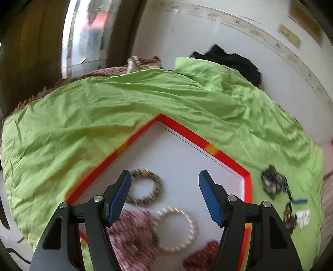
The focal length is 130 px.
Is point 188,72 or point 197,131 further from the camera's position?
point 188,72

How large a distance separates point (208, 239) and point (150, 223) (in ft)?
0.339

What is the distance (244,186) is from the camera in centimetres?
24.1

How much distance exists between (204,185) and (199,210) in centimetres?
11.2

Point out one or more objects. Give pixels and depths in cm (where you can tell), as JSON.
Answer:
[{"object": "pearl bracelet", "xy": [175, 229]}, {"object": "pink patterned scrunchie", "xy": [133, 234], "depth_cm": 10.0}, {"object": "brown beaded bracelet", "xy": [145, 187]}, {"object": "red-rimmed tray", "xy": [186, 130], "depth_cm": 27.3}]

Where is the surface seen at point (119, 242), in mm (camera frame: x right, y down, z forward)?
(-43, 96, 83)

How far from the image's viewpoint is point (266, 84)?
0.566m

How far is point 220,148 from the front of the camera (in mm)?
321

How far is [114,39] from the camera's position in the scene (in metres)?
0.662

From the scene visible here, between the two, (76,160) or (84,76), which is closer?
(76,160)

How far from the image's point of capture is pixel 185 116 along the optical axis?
35.2cm

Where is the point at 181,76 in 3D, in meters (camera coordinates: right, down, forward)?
(0.067, -0.267, 0.497)

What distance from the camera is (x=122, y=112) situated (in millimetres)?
272

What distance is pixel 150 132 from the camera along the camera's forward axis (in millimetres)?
259

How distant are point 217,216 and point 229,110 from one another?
0.474 m

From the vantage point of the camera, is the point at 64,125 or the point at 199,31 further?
the point at 199,31

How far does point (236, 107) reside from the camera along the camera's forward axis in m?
0.459

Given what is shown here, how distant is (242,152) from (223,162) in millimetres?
125
